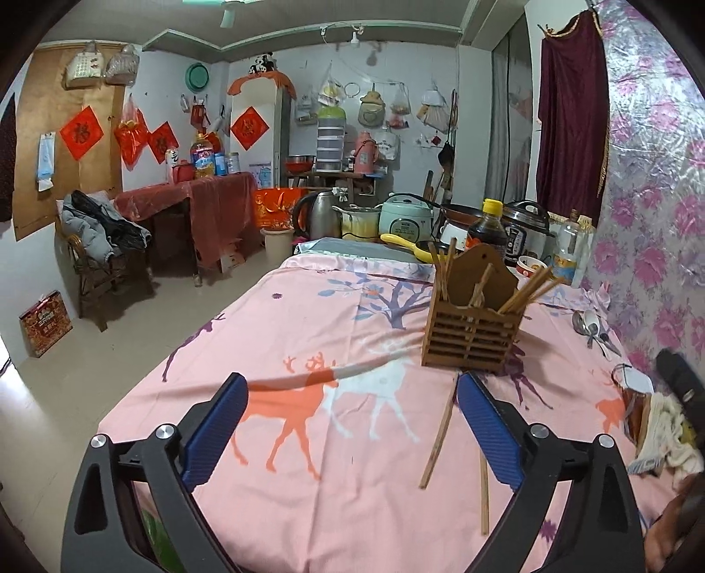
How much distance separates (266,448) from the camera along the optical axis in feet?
0.897

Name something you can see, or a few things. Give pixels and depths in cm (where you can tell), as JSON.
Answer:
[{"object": "floral wall", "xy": [652, 221]}, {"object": "brown slatted wooden utensil holder", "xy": [473, 332], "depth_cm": 38.4}, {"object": "soy sauce bottle", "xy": [487, 229], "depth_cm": 39.3}, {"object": "pink deer-print cloth", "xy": [309, 485], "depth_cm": 23.7}]

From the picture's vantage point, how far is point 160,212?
4.916 ft

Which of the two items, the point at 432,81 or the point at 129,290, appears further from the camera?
the point at 432,81

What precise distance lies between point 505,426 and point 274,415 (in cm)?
31.1

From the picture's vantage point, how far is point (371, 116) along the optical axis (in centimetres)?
208.5

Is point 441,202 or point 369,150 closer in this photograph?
point 369,150

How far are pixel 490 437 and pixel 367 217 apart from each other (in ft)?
3.432

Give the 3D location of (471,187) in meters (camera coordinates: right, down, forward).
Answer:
(1.048, -1.001, 2.106)

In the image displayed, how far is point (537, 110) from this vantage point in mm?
901

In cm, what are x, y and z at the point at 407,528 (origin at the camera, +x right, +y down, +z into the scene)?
(5.4, 22.7, 19.5)

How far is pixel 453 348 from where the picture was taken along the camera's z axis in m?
0.404

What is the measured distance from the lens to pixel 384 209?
3.427 ft

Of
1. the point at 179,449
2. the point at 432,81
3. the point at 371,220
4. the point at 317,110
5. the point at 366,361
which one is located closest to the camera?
the point at 179,449

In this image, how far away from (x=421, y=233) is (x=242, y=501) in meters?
1.001

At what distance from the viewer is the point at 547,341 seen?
0.476 meters

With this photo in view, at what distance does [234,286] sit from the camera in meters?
1.802

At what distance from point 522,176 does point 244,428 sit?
2.681m
